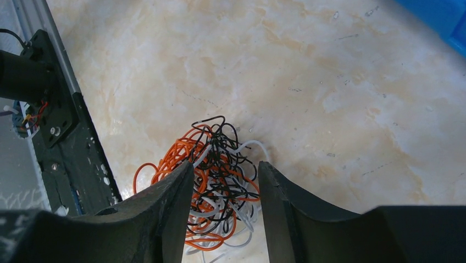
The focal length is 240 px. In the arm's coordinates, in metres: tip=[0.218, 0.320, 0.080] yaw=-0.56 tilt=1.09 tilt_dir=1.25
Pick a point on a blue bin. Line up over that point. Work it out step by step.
Blue bin: pixel (440, 13)
Where the gripper would land: (260, 168)
Error right in the image: about 0.123 m
Error up in the image: about 0.084 m
Image right, in the arm's axes = (cos(yaw), sin(yaw)) = (cos(-0.56), sin(-0.56)) = (0.847, -0.531)
Image up, in the arm's axes = (-sin(yaw), cos(yaw)) = (0.531, 0.847)
Move = error right * image right + error up * image up = 0.123 * (0.847, -0.531) + 0.084 * (0.531, 0.847) = (0.149, 0.006) m
Target = tip + move = (0.218, 0.320) + (0.149, 0.006) = (0.367, 0.326) m
Length of the move = sqrt(0.149^2 + 0.006^2) = 0.149 m
Already lined up (within 0.02 m)? 0.149 >= 0.02, so no
